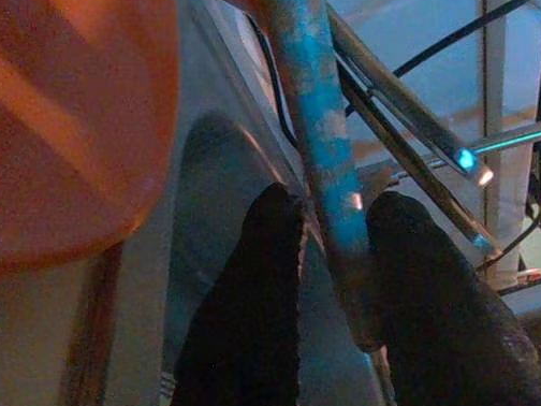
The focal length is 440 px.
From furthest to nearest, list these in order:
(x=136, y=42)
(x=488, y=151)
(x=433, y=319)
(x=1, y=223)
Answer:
1. (x=488, y=151)
2. (x=136, y=42)
3. (x=1, y=223)
4. (x=433, y=319)

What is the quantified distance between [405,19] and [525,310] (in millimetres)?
482

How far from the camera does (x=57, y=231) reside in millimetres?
98

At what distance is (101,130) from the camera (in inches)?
4.70

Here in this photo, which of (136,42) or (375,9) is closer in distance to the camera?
(136,42)

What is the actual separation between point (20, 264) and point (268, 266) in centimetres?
4.9

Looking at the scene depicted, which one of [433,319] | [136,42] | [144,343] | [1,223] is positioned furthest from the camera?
[136,42]

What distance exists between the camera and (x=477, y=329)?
0.060m

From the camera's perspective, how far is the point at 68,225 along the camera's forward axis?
0.101 metres

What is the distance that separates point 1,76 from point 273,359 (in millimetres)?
81

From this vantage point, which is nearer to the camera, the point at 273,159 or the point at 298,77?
the point at 298,77

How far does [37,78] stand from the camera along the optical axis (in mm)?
102

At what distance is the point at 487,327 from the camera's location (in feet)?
0.197

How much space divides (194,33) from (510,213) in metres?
0.483

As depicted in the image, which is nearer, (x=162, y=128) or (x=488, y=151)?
(x=162, y=128)

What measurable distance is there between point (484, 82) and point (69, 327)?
0.392m

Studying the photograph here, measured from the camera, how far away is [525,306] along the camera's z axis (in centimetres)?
60.8

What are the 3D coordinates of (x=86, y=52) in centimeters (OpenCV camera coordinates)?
(-5.2, -4.2, 12.2)

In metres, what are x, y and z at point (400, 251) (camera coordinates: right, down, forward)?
(0.024, 0.009, 0.078)

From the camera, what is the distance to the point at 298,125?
0.071 meters

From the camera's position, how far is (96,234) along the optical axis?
0.108 meters

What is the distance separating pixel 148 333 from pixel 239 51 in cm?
22.3

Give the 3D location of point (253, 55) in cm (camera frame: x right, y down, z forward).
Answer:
(-1.3, -11.0, 32.3)
